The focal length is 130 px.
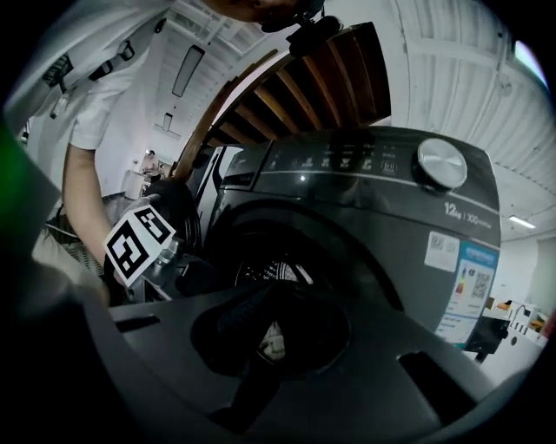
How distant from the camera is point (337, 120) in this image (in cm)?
133.9

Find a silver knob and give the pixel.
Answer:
(443, 162)

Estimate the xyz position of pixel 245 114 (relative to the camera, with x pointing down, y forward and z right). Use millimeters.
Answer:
(-1102, 1169, -332)

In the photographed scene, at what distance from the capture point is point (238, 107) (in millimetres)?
1073

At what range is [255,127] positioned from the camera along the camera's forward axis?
4.295 feet

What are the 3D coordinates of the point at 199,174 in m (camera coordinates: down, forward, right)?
(-0.286, 0.776, -0.514)

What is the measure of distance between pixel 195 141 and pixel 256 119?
0.770 m

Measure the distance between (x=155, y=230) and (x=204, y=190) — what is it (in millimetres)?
612

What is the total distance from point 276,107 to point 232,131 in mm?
576

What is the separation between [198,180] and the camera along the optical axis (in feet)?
2.494

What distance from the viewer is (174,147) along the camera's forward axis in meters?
4.229

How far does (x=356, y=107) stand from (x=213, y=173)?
1.819 metres

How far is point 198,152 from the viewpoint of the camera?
4.424 ft

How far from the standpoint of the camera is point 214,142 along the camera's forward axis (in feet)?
4.640

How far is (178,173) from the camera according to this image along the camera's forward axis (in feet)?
4.144
